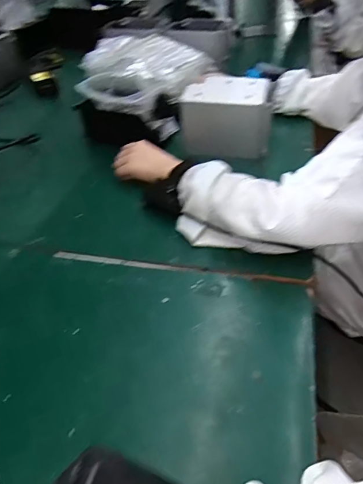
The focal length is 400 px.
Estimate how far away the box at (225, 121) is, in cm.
76.6
